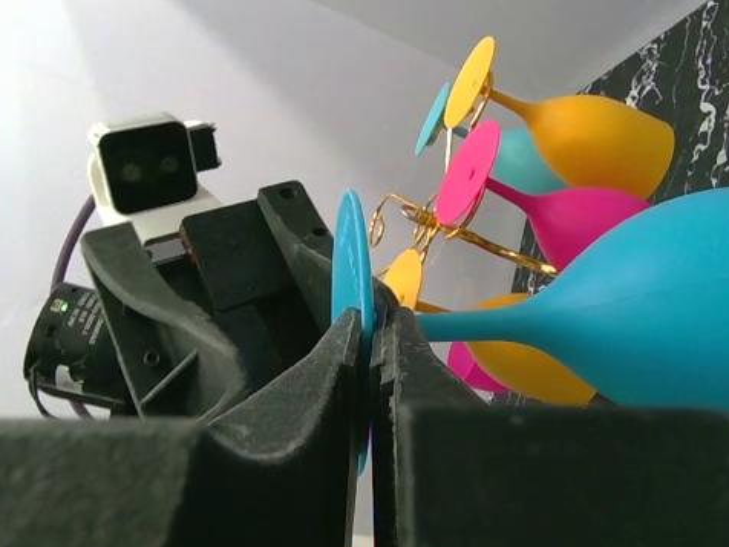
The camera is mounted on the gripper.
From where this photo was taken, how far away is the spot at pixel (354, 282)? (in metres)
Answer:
0.160 metres
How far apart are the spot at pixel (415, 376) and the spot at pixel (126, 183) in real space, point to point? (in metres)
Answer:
0.227 metres
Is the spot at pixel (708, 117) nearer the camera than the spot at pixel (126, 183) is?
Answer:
no
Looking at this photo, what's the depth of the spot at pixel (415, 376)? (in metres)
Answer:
0.096 metres
